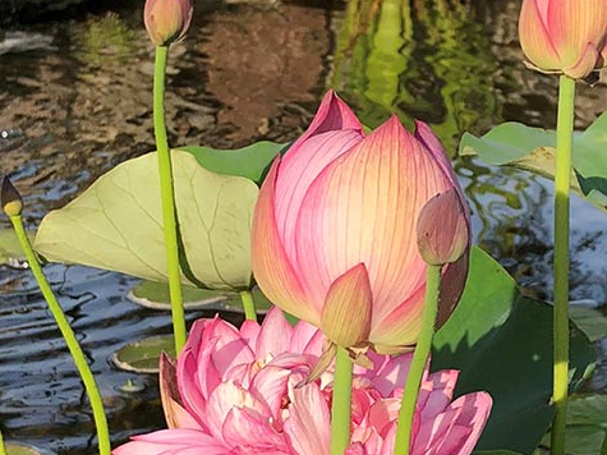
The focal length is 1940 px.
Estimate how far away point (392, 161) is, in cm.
85.9
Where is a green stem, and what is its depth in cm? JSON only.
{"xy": [96, 418], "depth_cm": 117.1}
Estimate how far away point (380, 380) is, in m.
0.973
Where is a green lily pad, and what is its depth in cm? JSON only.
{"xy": [139, 231], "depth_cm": 123.2}
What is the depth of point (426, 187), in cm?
86.2
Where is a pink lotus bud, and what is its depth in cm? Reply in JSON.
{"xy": [352, 220], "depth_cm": 86.4}
